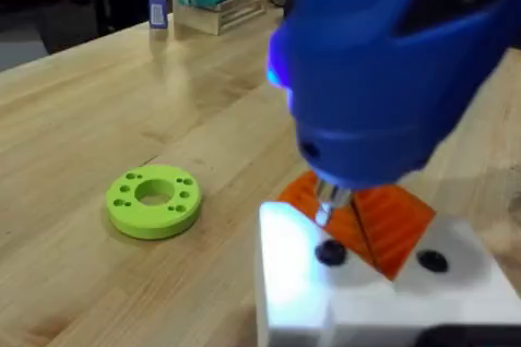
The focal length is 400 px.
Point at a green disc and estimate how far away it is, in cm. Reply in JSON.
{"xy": [154, 195], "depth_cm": 40.4}
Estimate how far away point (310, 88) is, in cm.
11.1
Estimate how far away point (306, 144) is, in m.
0.127
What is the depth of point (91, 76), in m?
0.604
